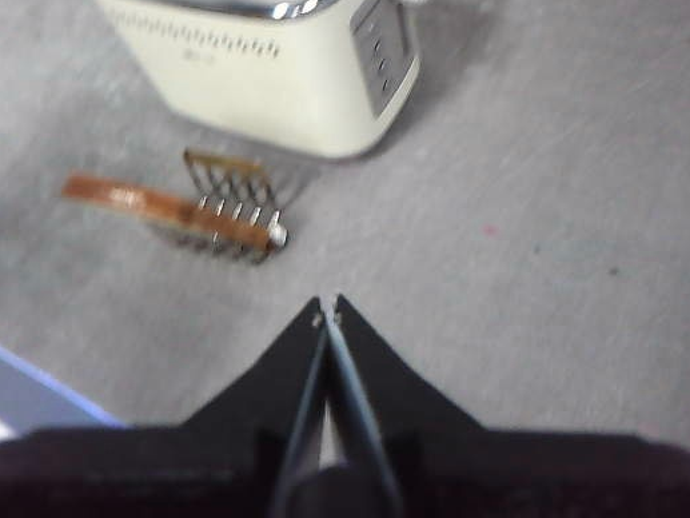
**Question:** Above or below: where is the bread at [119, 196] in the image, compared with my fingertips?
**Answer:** above

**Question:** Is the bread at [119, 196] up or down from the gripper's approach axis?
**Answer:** down

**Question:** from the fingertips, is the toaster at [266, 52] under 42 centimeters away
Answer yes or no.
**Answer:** yes

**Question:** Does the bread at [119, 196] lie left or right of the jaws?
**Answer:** left

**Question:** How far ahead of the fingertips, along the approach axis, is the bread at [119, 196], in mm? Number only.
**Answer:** 261

